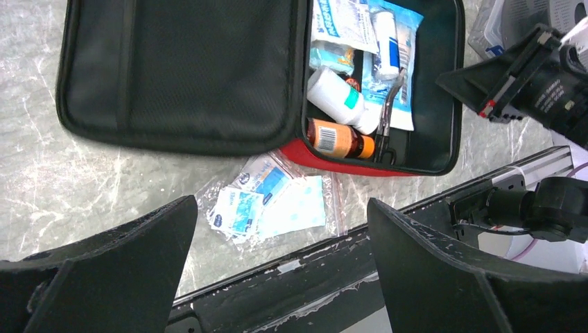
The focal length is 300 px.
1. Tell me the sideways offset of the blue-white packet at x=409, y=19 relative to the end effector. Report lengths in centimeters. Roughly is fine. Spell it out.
right: seventeen centimetres
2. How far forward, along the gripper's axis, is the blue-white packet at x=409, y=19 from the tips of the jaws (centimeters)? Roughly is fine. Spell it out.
thirty-six centimetres
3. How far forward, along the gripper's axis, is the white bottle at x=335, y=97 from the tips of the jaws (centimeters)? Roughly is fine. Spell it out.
twenty centimetres
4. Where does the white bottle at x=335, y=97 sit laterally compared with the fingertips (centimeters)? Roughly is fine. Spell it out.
right: five centimetres
